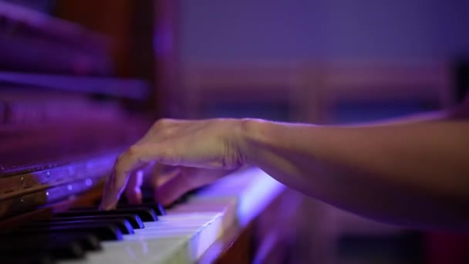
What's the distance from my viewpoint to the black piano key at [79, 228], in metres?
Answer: ~0.77 m
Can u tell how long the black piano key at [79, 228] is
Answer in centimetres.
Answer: ~9 cm
